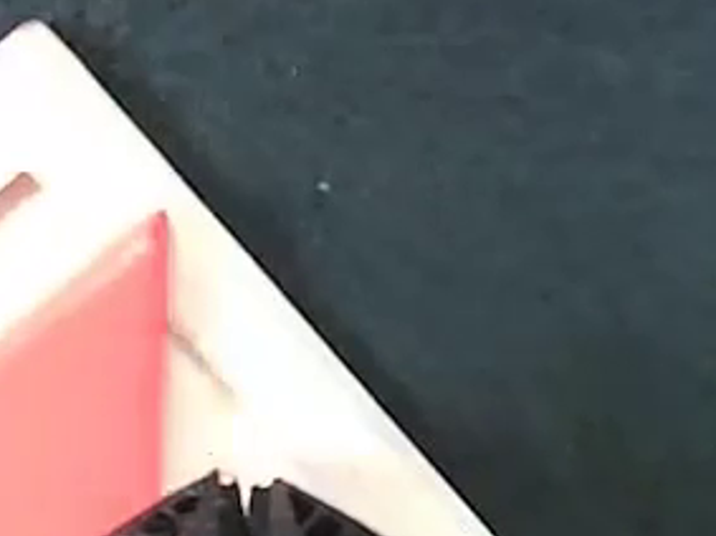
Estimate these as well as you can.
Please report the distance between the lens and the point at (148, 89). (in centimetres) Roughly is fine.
around 13 cm

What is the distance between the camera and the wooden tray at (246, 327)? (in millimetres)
around 134 mm

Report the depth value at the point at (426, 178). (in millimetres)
around 133 mm

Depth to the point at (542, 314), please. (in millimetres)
around 139 mm

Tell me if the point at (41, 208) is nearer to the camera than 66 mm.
no

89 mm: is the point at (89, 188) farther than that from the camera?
yes

